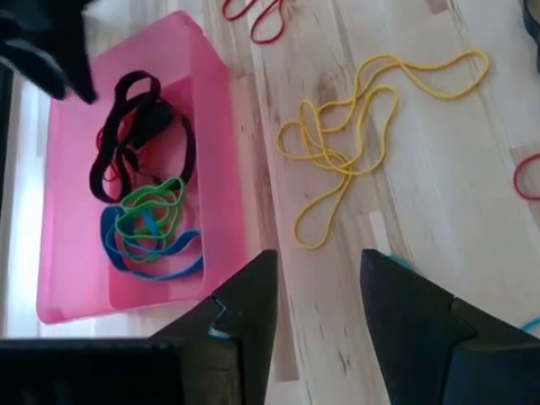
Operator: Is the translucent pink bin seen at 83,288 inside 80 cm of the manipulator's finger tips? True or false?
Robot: true
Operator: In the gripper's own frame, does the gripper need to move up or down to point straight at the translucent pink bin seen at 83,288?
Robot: down
